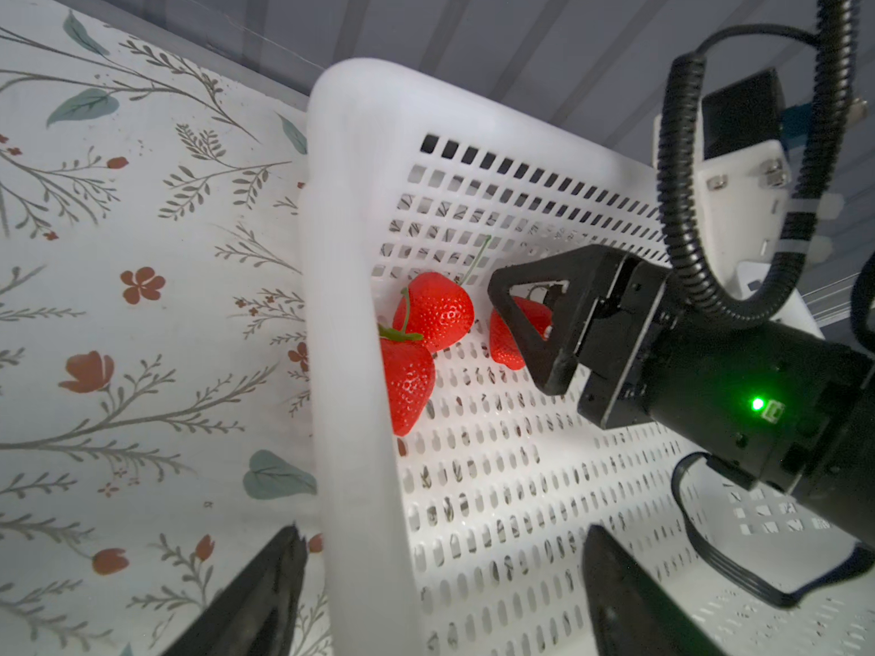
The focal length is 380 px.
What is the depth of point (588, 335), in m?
0.16
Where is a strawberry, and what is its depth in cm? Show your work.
Pixel: (442, 311)
Opposite edges: (404, 291), (466, 334)
Span in pixels = sqrt((466 - 404)^2 + (334 - 291)^2) = 75 px
Real span ≈ 3.7 cm
Depth = focal length * real span / span in pixels = 380 * 3.7 / 75 = 18.7 cm
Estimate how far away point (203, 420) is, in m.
0.16
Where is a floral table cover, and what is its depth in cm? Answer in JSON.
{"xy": [107, 447], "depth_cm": 14.0}
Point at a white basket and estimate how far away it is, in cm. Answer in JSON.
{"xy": [458, 518], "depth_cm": 19.2}
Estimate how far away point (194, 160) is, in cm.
20.2
